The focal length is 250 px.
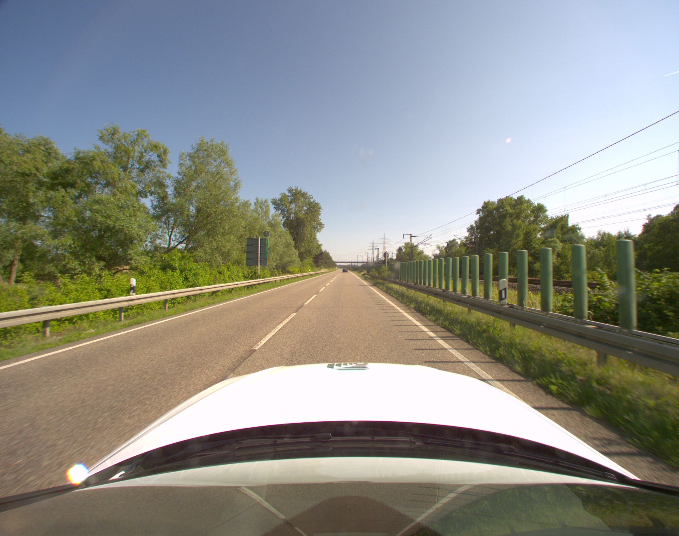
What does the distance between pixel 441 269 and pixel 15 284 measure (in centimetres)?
1354

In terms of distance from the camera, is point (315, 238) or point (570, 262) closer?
point (570, 262)

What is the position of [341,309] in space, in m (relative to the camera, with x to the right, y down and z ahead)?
(-0.09, 1.57, 9.38)

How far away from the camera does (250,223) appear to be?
3032 centimetres

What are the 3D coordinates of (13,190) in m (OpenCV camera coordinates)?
(-20.01, -4.52, 15.38)

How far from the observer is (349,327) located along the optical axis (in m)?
6.62

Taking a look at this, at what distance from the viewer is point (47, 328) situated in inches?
290

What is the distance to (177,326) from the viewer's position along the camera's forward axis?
271 inches

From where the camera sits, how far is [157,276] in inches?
492

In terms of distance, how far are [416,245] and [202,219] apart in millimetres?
38814

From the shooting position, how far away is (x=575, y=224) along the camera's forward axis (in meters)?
65.6

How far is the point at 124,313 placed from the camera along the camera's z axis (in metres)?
10.0

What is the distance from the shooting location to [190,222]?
18517 mm

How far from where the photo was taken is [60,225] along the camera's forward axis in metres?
14.0

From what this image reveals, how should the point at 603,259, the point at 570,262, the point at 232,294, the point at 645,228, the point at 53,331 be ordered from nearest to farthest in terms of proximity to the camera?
the point at 570,262 → the point at 53,331 → the point at 232,294 → the point at 603,259 → the point at 645,228

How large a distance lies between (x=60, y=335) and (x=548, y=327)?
35.7 ft

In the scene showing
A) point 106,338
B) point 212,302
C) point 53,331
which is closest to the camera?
point 106,338

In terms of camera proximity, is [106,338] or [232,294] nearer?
[106,338]

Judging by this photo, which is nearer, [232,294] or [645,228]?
[232,294]

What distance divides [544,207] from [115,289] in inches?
3636

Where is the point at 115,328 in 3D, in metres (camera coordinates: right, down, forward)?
(-6.01, 1.61, 6.66)

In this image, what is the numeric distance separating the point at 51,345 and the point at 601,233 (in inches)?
3091

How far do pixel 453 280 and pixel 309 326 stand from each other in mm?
5311
